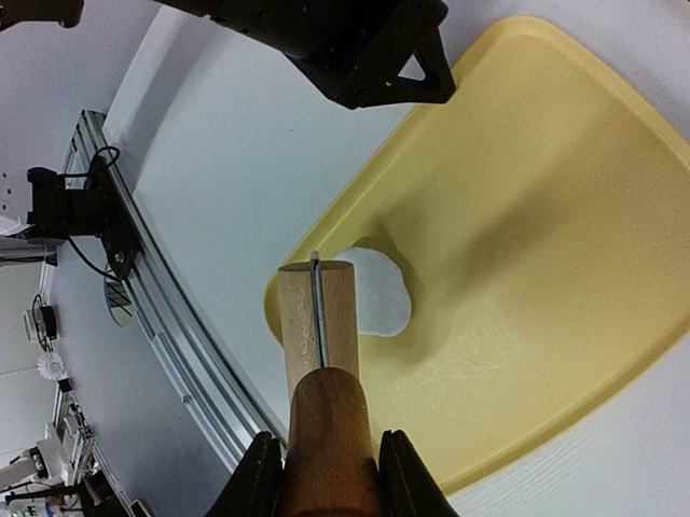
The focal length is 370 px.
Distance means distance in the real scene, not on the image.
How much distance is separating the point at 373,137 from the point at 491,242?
113mm

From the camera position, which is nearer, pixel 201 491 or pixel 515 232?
pixel 515 232

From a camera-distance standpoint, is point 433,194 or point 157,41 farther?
point 157,41

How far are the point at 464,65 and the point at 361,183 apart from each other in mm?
113

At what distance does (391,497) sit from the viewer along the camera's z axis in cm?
6.9

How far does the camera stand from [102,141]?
1.615ft

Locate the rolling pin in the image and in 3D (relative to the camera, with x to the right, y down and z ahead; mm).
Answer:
(320, 312), at (-8, 24, 164)

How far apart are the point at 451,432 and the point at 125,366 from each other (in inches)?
17.76

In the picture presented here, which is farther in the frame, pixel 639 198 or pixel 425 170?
pixel 425 170

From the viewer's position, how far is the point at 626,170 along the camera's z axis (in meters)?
0.172

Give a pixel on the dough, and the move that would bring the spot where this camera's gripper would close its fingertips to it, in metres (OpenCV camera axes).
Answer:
[378, 294], offset (0.026, -0.027, 0.161)

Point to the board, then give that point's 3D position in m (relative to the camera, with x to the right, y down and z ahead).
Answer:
(539, 215), at (0.123, -0.026, 0.203)

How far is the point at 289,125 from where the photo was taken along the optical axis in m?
0.300

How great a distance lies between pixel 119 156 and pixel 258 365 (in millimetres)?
364

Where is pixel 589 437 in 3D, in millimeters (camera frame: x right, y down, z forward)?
(167, 119, 188)

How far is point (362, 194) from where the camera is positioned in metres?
0.267

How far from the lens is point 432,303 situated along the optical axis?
0.796 feet

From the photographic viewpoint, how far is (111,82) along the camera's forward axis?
48.6cm

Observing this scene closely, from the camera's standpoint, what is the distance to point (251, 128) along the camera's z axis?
32.3cm

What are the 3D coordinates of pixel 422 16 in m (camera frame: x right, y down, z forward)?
(0.037, -0.107, 0.138)
